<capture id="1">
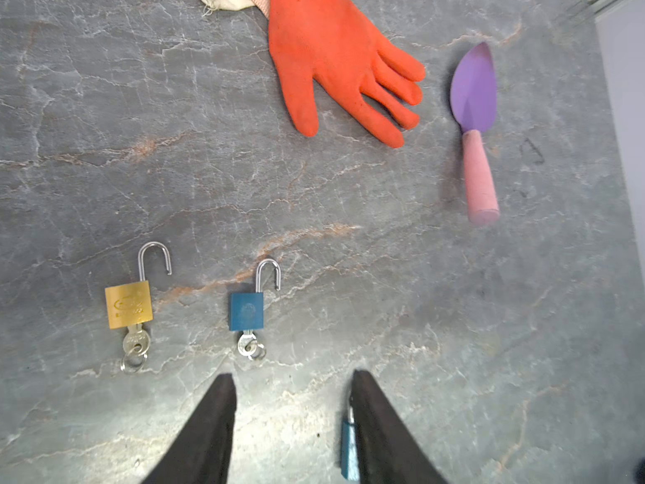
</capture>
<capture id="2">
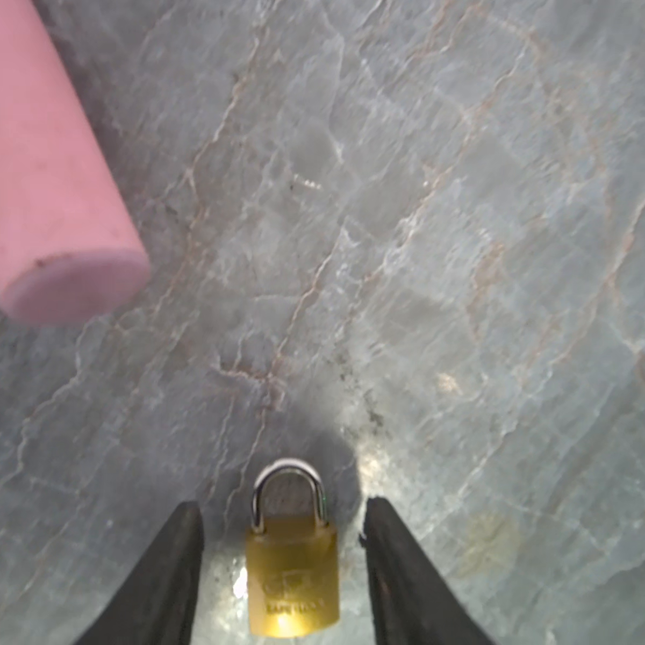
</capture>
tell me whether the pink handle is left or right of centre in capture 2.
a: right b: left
b: left

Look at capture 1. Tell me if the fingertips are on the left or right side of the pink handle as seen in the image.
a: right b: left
b: left

